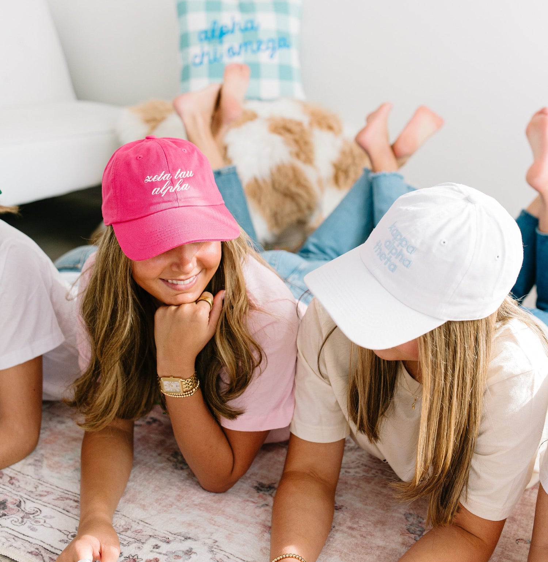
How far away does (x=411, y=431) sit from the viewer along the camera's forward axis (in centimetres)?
80

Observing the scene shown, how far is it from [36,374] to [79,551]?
37 cm

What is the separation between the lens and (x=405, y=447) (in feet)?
2.70

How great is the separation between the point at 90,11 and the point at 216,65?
750mm

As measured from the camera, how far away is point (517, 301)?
0.83 metres

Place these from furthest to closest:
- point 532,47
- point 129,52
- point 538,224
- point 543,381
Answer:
point 129,52
point 532,47
point 538,224
point 543,381

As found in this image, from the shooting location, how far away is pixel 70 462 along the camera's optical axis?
98cm

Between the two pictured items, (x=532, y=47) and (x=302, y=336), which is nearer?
(x=302, y=336)

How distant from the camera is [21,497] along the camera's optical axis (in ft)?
2.93

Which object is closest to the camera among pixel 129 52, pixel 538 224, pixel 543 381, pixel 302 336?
pixel 543 381

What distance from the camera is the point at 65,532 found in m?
0.82

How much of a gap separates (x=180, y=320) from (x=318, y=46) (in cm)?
134

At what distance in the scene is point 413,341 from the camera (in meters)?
0.66

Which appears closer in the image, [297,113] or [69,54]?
[297,113]

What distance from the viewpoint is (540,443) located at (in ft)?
2.38

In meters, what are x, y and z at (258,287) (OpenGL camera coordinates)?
(-0.03, -0.01, -0.88)

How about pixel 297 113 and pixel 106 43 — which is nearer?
pixel 297 113

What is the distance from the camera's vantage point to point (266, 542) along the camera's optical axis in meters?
0.81

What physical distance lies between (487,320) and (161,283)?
0.45 m

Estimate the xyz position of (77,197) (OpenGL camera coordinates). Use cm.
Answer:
(-79, 34, -215)

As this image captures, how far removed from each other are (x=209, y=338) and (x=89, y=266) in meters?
0.25

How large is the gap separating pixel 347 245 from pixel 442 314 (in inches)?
29.9

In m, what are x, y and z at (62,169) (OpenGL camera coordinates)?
(-0.61, 0.32, -1.55)
